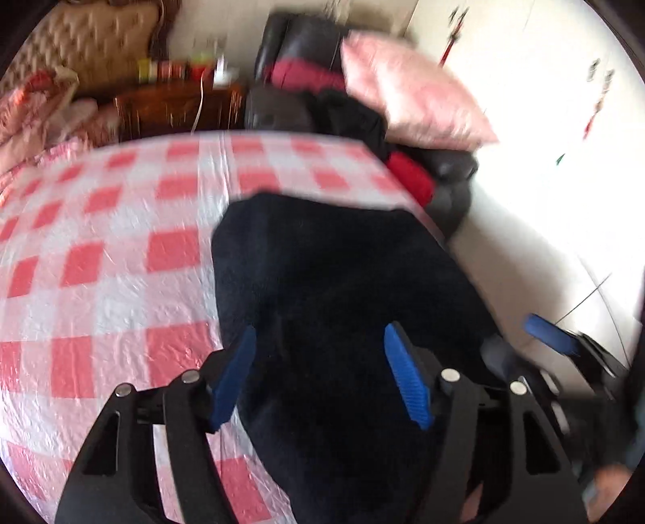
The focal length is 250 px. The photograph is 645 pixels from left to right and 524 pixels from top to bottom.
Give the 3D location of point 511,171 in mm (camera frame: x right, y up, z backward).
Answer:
(743, 367, -714)

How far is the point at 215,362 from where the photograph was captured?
0.081 metres

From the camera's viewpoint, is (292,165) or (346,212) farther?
(292,165)

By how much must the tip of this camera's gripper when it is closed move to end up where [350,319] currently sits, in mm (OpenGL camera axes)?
(19, -3, -38)

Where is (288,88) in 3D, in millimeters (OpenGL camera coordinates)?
(-123, 630, -718)

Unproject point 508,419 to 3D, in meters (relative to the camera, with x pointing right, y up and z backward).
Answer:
(0.059, -0.049, -0.050)

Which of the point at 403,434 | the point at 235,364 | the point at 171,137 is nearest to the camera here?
the point at 235,364

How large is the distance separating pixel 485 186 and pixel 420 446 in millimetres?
1054

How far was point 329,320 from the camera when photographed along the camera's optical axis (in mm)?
164

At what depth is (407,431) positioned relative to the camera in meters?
0.128

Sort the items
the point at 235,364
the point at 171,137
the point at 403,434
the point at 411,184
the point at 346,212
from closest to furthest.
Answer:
1. the point at 235,364
2. the point at 403,434
3. the point at 346,212
4. the point at 171,137
5. the point at 411,184

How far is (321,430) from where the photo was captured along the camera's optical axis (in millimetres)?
122

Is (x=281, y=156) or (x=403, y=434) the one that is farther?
(x=281, y=156)

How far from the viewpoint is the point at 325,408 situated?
131 mm

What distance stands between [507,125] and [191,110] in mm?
1271

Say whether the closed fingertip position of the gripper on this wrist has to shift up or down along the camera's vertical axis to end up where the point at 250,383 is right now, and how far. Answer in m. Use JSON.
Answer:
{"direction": "down", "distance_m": 0.039}

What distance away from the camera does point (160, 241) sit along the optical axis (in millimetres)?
202

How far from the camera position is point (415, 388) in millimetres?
75

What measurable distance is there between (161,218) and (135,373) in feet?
0.527

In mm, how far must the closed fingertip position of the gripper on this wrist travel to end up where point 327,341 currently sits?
29

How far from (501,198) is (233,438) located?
3.580ft

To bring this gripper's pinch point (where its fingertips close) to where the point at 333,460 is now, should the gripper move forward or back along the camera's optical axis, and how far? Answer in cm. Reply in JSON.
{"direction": "back", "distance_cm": 2.0}

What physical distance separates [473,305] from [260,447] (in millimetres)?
216

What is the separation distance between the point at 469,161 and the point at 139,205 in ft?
3.491

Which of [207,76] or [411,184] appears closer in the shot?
[411,184]

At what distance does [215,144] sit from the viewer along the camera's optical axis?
13.42 inches

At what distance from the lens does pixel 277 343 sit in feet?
0.492
